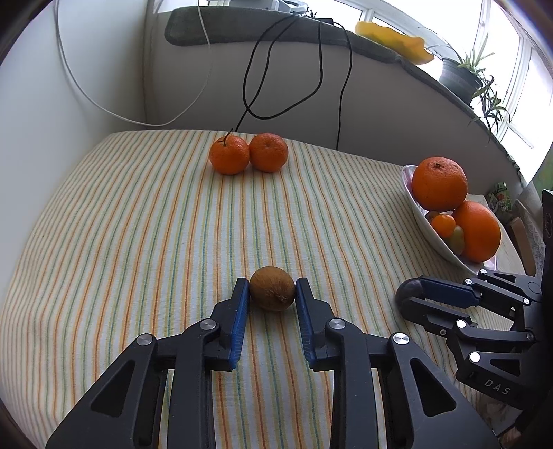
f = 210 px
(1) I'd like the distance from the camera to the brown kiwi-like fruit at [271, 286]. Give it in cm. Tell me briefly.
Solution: The brown kiwi-like fruit at [271, 286] is at a depth of 10.8 centimetres.
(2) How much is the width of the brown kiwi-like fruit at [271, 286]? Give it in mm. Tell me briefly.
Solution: The span of the brown kiwi-like fruit at [271, 286] from edge to edge is 25 millimetres.
